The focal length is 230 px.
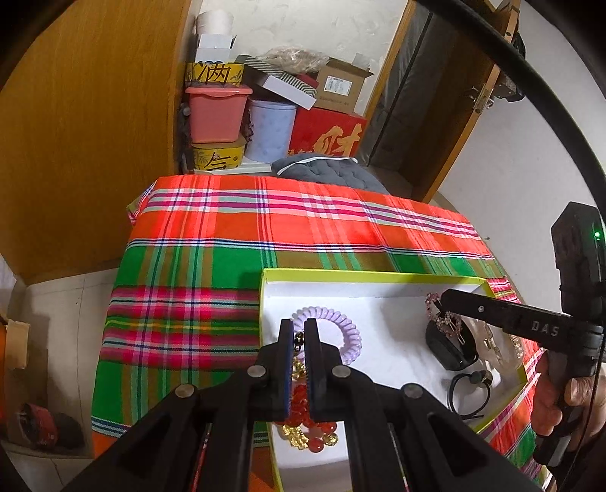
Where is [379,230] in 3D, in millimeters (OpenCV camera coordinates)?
(100, -43, 282)

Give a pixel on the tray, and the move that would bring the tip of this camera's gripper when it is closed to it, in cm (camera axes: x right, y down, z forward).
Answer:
(371,275), offset (5.8, -2.6, 5.4)

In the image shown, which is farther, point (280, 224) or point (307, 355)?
point (280, 224)

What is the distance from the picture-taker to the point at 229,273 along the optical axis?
187mm

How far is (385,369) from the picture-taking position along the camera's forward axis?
0.160 m

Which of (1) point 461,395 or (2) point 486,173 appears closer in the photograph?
(1) point 461,395

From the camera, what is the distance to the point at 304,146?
3.189ft

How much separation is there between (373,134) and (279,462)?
74.48 inches

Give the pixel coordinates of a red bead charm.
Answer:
(303,397)

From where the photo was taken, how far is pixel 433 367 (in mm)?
170

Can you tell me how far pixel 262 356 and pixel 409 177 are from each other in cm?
212.7

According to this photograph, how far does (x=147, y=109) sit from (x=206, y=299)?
484 mm

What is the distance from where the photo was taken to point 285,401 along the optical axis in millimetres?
69

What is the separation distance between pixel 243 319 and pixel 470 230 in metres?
0.457

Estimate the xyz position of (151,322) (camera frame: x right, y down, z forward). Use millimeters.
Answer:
(-108, 42, 140)

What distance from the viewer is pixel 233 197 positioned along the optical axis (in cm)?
25.0

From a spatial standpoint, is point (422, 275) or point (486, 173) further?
point (486, 173)

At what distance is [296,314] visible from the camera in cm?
17.2

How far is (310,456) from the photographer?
0.108 m
